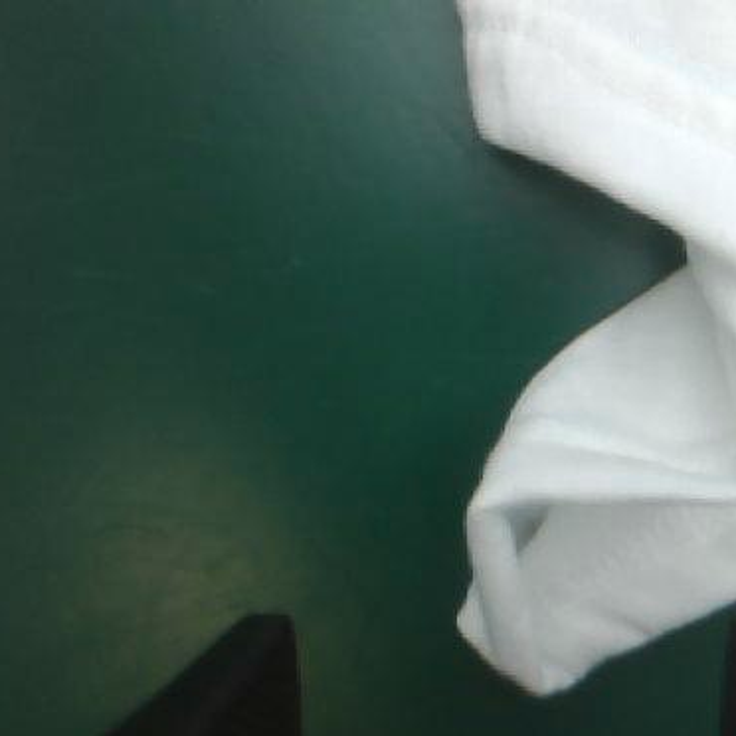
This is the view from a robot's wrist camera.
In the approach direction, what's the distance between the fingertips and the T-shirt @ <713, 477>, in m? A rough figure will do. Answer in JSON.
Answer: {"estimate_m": 0.04}
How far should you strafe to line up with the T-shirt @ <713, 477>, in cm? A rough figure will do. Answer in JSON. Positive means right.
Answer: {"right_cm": 3}
